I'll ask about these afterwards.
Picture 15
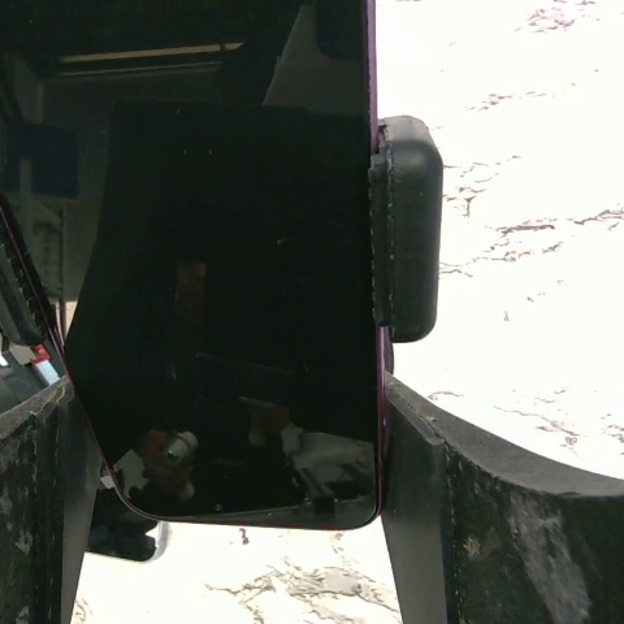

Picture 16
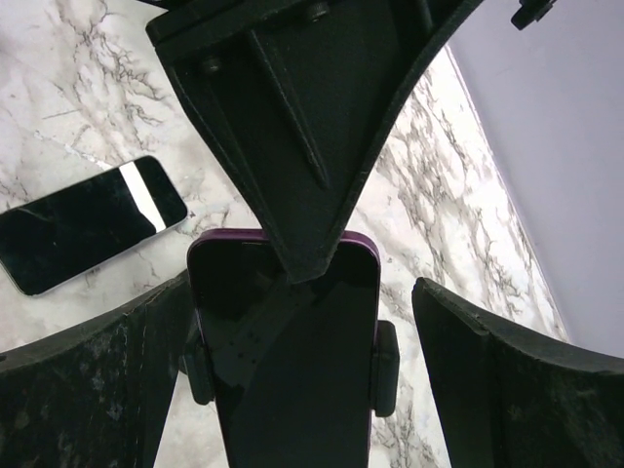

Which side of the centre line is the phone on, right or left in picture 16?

left

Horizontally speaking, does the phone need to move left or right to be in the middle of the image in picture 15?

right

